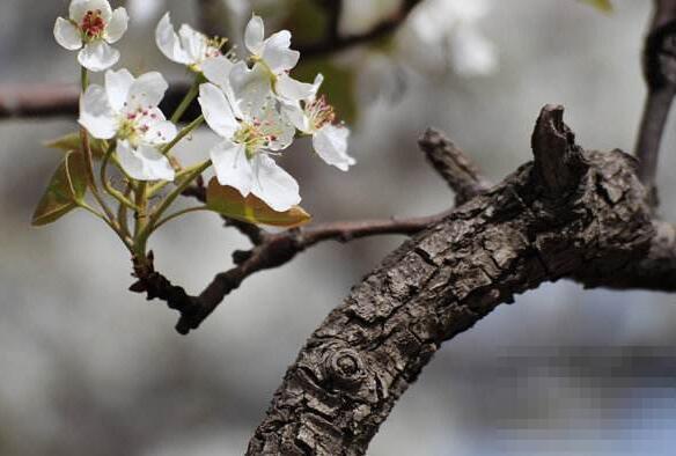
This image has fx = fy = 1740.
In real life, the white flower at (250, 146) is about 3.2 cm long.
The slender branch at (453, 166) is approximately 0.9 cm in width.
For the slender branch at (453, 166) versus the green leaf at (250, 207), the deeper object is the slender branch.
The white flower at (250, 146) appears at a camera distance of 37.7 cm.
